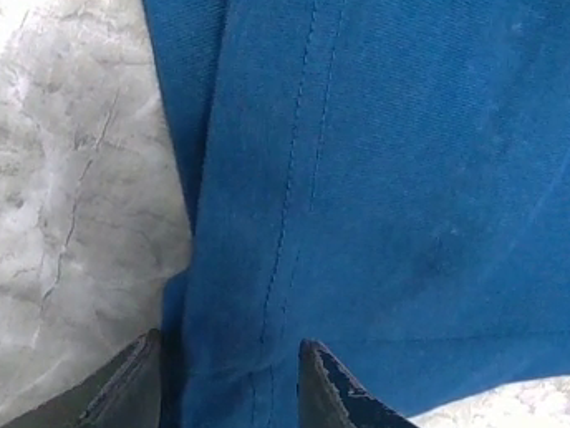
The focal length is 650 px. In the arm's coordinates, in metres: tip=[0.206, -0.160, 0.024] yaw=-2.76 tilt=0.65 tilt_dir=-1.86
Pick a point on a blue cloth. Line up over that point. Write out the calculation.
Blue cloth: pixel (476, 105)
Spot straight below the gripper: (215, 337)
Offset right in the image ≈ 0.065 m
Offset up in the image ≈ 0.052 m
Image right, in the arm's axes = (cos(yaw), sin(yaw)) = (cos(-2.76), sin(-2.76)) = (-0.928, -0.372)
Image up, in the arm's axes = (-sin(yaw), cos(yaw)) = (0.372, -0.928)
Move = offset right * image right + offset up * image up = 0.065 * (-0.928, -0.372) + 0.052 * (0.372, -0.928) = (-0.041, -0.072) m
Target = tip + move = (0.206, -0.160) + (-0.041, -0.072) = (0.165, -0.232) m
Distance to move = sqrt((-0.041)^2 + (-0.072)^2) = 0.083 m
Lined up to begin with (within 0.02 m)? 0.083 >= 0.02, so no
